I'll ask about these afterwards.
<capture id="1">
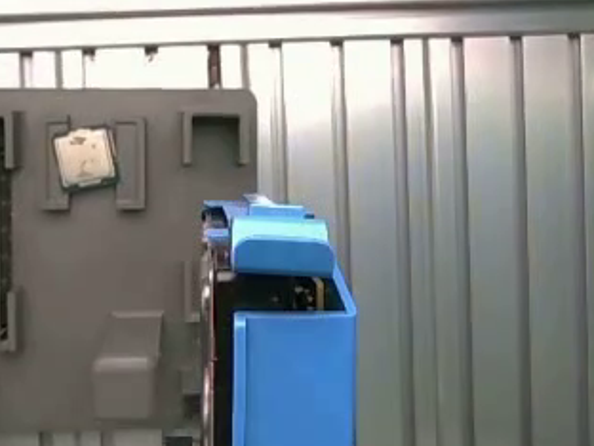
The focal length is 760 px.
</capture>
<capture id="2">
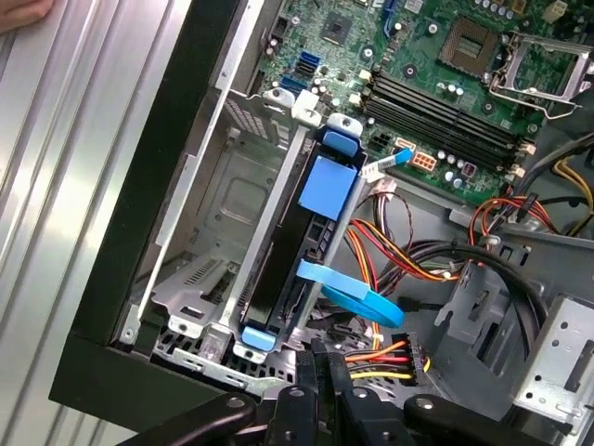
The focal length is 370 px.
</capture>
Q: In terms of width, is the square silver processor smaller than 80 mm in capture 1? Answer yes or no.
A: Yes.
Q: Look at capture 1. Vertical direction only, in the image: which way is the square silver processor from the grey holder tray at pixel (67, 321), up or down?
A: Up.
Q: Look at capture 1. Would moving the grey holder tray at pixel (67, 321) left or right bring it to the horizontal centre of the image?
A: Right.
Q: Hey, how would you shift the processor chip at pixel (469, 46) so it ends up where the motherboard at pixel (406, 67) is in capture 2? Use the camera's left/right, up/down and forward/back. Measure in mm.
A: Left 53 mm, then down 18 mm, then forward 1 mm.
